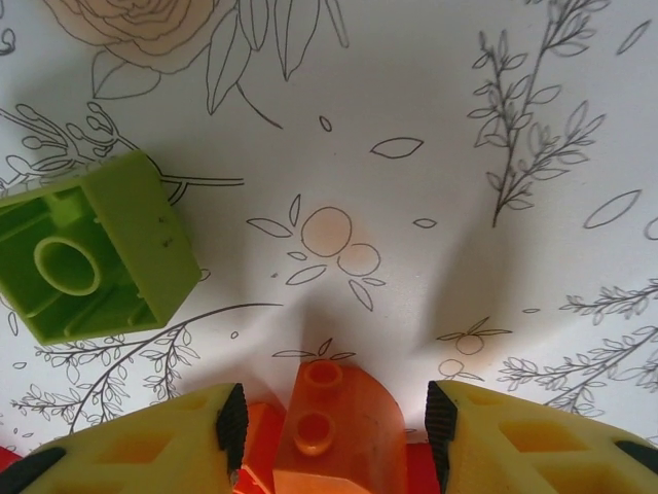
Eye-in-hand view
Q1. What is the Euclidean distance from the gripper fingertips to the curved orange brick located at column 339, row 433?
A1. Approximately 0.7cm.

Q2. lateral offset of the small green brick located at column 94, row 248 from the gripper fingers?
A2. 4.6cm to the left.

Q3. Report the small green brick located at column 94, row 248's offset above or below the gripper's aim line in the gripper's own frame.
A3. 4.0cm up.

